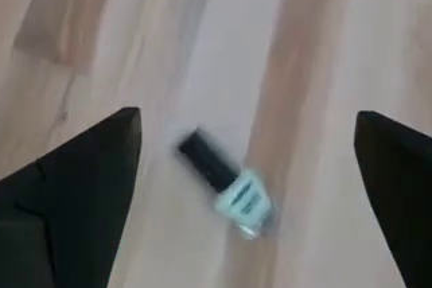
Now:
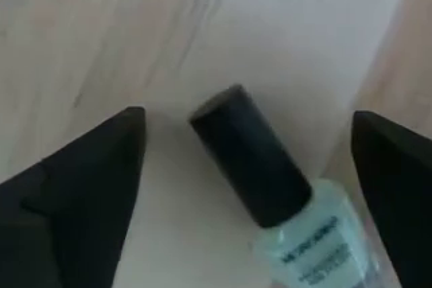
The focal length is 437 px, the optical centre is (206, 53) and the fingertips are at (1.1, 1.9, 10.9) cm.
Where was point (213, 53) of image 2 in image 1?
[182, 120]
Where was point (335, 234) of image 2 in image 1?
[253, 188]
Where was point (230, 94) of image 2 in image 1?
[195, 133]
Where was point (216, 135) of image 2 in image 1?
[192, 150]
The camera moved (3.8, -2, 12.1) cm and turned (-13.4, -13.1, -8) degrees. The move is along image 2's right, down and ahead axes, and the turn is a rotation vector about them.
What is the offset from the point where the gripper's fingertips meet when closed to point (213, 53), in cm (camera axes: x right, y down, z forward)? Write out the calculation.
Same point in image 1: (182, 120)
Lens distortion: small
Corrected for the turn = (182, 120) rotated by (13.4, 13.1, 8) degrees = (281, 20)
Shift in x = 281 - 213 = 68 px
Pixels from centre = 281 - 206 = 75 px
Depth = (focal length * move right - pixels from centre * move ahead) / shift = (437 * 3.8 - 75 * 12.1) / 68 = (1660.6 - 907.5) / 68 = 753.1 / 68 = 11.1 cm
Right of the camera = (x - centre x) * depth / focal length = (213 - 206) * 11.1 / 437 = 0.2 cm
Down from the camera = (y - centre y) * depth / focal length = (53 - 53) * 11.1 / 437 = 0.0 cm
From the fingertips = (right, down, depth) - fingertips = (0.2, 0.0, 11.1) - (1.1, 1.9, 10.9) = (-0.9, -1.9, 0.2) cm
If I closed now, would that point be between the fingertips? maybe
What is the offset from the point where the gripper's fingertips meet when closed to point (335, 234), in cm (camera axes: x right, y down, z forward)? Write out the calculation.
Same point in image 1: (253, 188)
Lens distortion: small
Corrected for the turn = (253, 188) rotated by (13.4, 13.1, 8) degrees = (341, 98)
Shift in y = 98 - 234 = -136 px
Pixels from centre = 98 - 53 = 45 px
Depth = (focal length * move down - pixels from centre * move ahead) / shift = (437 * (-2) - 45 * 12.1) / (-136) = (-874 - 544.5) / (-136) = -1418.5 / (-136) = 10.4 cm
Right of the camera = (x - centre x) * depth / focal length = (335 - 206) * 10.4 / 437 = 3.1 cm
Down from the camera = (y - centre y) * depth / focal length = (234 - 53) * 10.4 / 437 = 4.3 cm
From the fingertips = (right, down, depth) - fingertips = (3.1, 4.3, 10.4) - (1.1, 1.9, 10.9) = (2.0, 2.4, -0.5) cm
If I closed now, would that point be between the fingertips? no
